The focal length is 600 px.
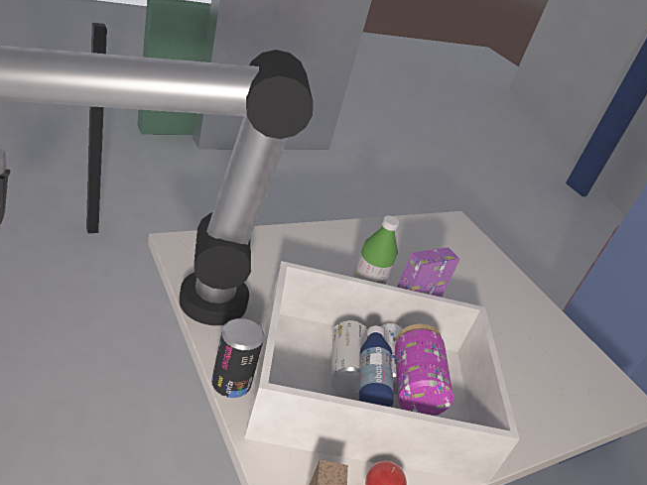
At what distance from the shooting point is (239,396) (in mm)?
970

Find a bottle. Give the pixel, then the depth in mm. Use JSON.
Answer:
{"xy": [376, 369], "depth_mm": 944}

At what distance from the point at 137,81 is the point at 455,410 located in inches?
29.82

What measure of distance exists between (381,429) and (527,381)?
42.9 centimetres

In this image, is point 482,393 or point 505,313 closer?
point 482,393

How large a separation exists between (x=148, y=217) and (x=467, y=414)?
1.919 metres

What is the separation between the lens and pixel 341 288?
110.8 cm

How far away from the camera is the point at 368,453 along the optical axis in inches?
36.43

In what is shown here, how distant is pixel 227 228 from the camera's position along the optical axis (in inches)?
39.09

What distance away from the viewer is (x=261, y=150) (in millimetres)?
911

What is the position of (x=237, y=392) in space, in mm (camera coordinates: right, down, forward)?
(-137, 240, 961)

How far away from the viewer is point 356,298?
1121mm

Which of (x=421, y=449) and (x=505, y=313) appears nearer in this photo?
(x=421, y=449)

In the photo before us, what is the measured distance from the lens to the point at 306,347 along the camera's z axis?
1.098 metres

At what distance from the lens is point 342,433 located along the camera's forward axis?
0.900 meters

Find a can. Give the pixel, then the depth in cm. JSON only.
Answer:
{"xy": [346, 356], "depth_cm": 101.6}

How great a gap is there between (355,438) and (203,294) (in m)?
0.378

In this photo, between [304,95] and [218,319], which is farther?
[218,319]

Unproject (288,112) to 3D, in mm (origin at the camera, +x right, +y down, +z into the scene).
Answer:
(-51, -188, 861)
